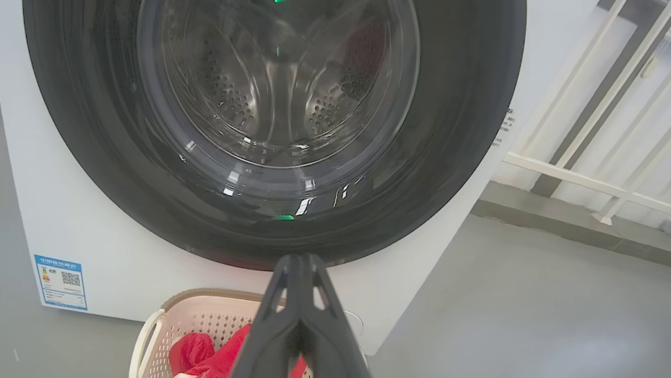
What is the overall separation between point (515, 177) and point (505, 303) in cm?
81.9

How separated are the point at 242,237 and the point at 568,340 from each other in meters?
0.919

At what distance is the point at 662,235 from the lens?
1.627 meters

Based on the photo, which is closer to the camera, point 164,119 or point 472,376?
point 164,119

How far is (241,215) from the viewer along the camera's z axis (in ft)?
1.432

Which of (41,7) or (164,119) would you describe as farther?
(164,119)

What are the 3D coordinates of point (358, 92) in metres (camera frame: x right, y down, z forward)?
(0.027, -0.114, 0.428)

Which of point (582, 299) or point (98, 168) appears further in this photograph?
point (582, 299)

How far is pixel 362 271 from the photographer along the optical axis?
1.747 feet

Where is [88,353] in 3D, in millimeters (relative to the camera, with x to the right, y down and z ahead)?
(-379, 254, 489)

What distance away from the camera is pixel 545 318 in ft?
3.235

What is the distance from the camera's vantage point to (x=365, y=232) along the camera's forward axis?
0.446m

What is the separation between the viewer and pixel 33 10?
0.936 ft

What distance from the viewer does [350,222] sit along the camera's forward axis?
0.443 m

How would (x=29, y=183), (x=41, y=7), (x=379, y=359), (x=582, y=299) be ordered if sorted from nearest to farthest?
1. (x=41, y=7)
2. (x=29, y=183)
3. (x=379, y=359)
4. (x=582, y=299)

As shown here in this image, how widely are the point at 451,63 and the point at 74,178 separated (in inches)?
17.74

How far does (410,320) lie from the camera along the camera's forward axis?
0.797 m

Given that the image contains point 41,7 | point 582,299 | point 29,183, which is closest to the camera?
point 41,7

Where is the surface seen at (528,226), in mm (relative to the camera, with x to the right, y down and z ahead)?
(779, 156, 1501)

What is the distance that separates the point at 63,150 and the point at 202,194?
0.556 feet

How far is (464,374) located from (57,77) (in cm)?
81.8

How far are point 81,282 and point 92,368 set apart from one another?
5.11 inches

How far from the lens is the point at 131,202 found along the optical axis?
39.2 cm
